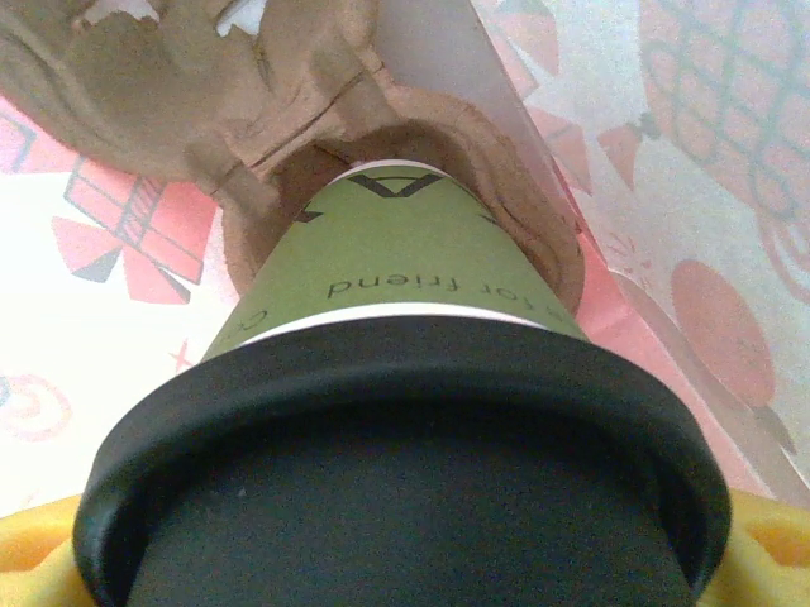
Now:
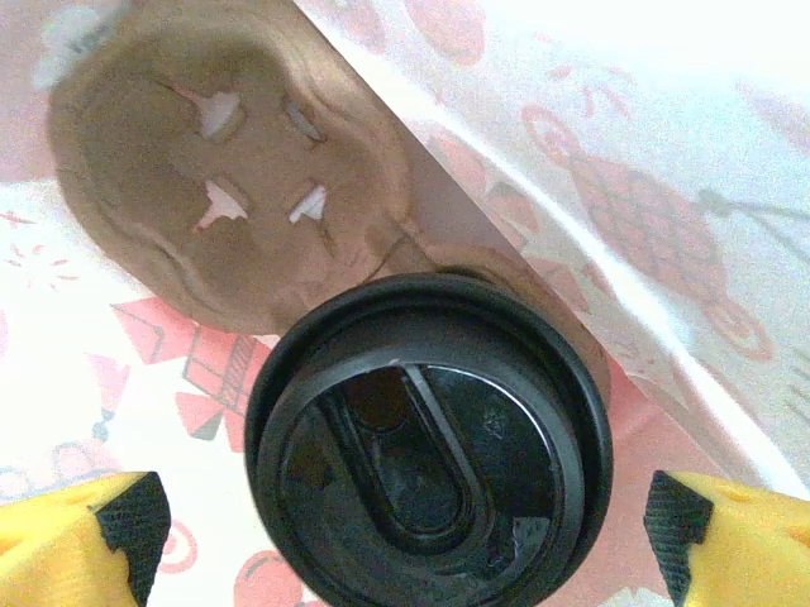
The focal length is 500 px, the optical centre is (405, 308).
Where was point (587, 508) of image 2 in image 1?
moved
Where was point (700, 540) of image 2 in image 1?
on the gripper
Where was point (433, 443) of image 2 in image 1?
moved
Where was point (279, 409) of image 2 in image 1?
moved
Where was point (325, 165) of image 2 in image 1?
out of view
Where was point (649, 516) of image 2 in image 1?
on the gripper
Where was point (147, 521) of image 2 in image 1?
on the gripper
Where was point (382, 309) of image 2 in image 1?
moved
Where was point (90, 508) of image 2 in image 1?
on the gripper
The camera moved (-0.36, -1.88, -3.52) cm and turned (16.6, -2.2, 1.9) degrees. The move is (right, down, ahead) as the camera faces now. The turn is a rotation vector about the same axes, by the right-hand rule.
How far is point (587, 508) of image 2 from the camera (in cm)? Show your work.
Same point in image 1: it moved, so can't triangulate
Depth ≈ 11.7 cm
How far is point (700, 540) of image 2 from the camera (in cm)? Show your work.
Same point in image 1: it moves with the camera, so can't triangulate
Depth ≈ 7.8 cm
